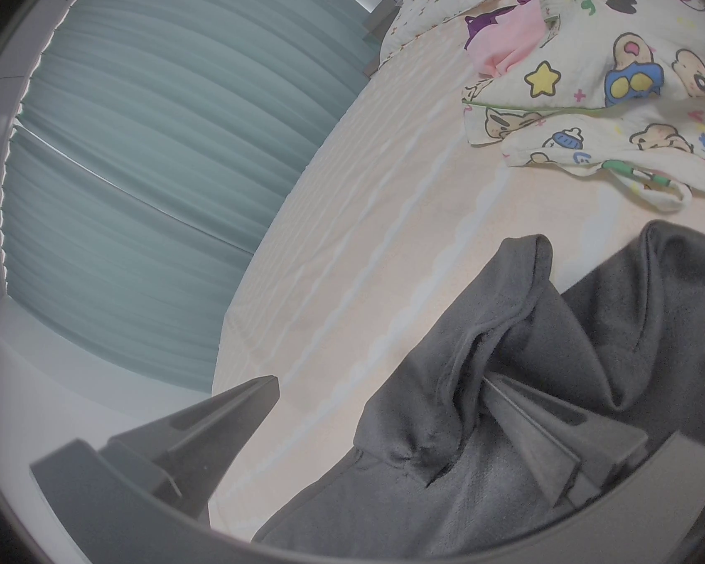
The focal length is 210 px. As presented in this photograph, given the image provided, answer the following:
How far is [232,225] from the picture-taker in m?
1.214

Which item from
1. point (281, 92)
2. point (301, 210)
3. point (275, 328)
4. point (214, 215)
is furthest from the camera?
point (214, 215)

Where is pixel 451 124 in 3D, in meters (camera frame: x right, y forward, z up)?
(0.108, 0.189, 0.175)

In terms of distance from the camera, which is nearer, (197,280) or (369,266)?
(369,266)

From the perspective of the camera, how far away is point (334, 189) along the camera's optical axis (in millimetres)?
403

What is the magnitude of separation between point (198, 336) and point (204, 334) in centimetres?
5.5

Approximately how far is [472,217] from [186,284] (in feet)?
5.688

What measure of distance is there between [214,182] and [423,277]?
1364mm

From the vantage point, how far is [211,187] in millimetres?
1062

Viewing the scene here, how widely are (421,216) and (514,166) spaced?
87mm

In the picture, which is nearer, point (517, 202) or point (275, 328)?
point (517, 202)

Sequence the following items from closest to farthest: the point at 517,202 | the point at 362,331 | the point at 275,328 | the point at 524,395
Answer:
the point at 524,395
the point at 517,202
the point at 362,331
the point at 275,328

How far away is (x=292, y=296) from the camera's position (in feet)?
1.162

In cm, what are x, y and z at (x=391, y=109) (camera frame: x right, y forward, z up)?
(7.3, 35.7, 35.1)

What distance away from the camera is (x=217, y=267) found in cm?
133.7

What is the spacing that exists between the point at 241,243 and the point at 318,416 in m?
1.343

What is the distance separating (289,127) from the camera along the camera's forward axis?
1034 millimetres

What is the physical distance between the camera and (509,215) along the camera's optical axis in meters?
0.114

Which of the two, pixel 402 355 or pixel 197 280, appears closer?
pixel 402 355

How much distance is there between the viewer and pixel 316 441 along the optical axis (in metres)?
0.178

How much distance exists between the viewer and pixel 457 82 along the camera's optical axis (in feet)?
0.682

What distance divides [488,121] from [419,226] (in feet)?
0.341

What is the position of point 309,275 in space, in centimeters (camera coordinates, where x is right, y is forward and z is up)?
(-6.5, 32.7, 0.9)
